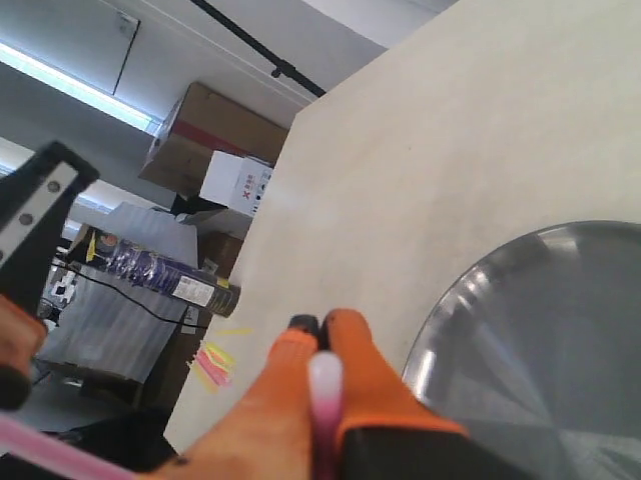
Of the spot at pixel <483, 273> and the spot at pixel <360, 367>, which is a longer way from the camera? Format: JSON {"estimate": "spot at pixel <483, 273>"}
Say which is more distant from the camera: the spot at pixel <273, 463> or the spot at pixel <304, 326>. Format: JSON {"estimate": "spot at pixel <304, 326>"}
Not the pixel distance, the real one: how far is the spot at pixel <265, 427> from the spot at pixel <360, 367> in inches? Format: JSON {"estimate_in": 1.0}
